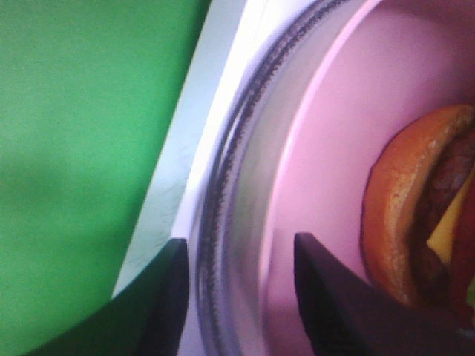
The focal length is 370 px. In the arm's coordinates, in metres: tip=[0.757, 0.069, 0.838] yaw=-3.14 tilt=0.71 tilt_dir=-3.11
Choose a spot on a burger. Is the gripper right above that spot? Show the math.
Burger: pixel (404, 223)
Where the gripper would land: (223, 250)
Offset right in the picture ≈ 0.098 m
Offset up in the picture ≈ -0.016 m, after correcting for the viewing angle (in raw pixels, the point is above the landing spot)
Picture right, in the arm's axes = (cos(yaw), sin(yaw)) = (cos(-3.14), sin(-3.14)) = (-1.000, -0.002)
Picture up, in the arm's axes = (-sin(yaw), cos(yaw)) = (0.002, -1.000)
Move = offset right * picture right + offset up * picture up = 0.098 * (-1.000, -0.002) + (-0.016) * (0.002, -1.000) = (-0.098, 0.016) m
Target = tip + move = (0.757, 0.069) + (-0.098, 0.016) = (0.659, 0.085) m
Length of the move = sqrt((-0.098)^2 + 0.016^2) = 0.099 m
Lined up (within 0.02 m)? 0.099 >= 0.02, so no
